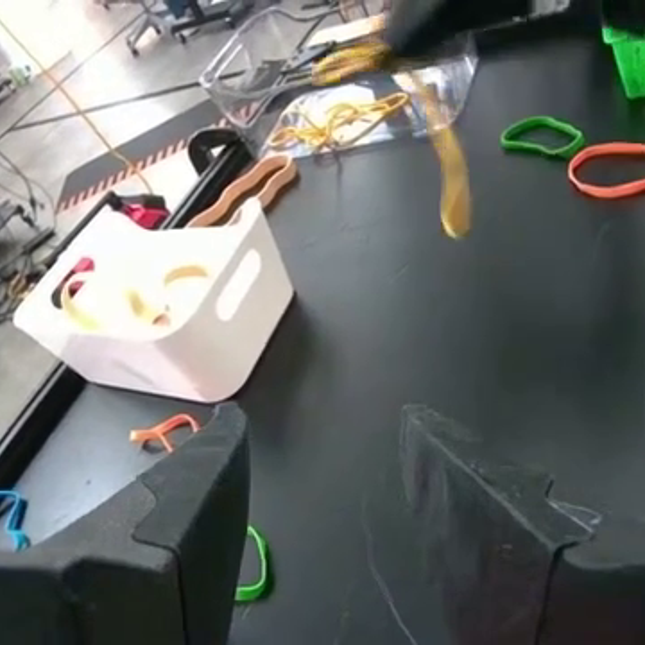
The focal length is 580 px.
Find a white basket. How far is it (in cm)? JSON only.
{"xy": [187, 359], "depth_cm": 37.9}
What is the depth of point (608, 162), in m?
0.410
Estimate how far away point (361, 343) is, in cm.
39.6
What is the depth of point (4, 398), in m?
2.173
